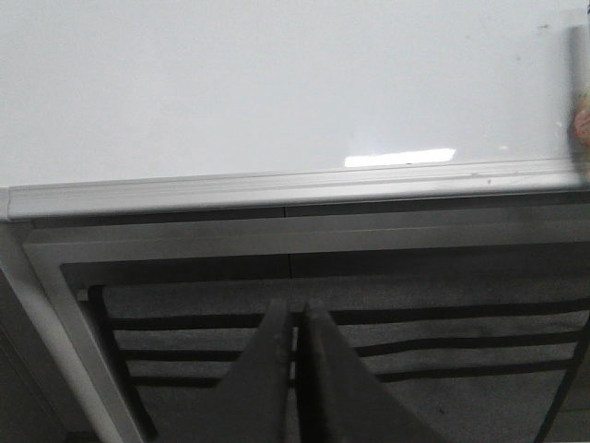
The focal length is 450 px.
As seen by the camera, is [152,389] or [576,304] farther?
[152,389]

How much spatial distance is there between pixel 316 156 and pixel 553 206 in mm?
147

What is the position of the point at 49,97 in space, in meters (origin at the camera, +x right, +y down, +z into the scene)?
(-0.149, -0.064, 0.278)

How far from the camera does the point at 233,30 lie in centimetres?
26.9

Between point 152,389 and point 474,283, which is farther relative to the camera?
point 152,389

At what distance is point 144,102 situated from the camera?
0.901 ft

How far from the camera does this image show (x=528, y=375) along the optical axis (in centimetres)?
41.1

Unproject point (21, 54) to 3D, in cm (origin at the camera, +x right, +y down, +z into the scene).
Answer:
(-16.5, -8.9, 27.7)

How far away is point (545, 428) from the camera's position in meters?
0.461

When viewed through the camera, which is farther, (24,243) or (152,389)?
(152,389)

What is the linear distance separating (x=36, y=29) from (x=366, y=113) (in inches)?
8.04

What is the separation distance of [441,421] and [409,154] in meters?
0.325

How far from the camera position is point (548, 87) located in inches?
10.22

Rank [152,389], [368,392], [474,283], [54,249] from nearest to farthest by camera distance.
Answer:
[368,392]
[54,249]
[474,283]
[152,389]

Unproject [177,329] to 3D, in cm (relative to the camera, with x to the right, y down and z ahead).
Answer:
(-10.0, 10.8, 38.7)

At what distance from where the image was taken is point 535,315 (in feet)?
1.200

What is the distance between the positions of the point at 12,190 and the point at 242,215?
5.57 inches

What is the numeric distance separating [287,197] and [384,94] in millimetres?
83

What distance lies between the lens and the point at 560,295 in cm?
35.5

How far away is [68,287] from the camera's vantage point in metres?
0.363

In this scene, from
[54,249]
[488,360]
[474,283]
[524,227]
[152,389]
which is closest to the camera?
[524,227]

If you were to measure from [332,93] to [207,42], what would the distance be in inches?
3.13

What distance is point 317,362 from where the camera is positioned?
8.3 cm
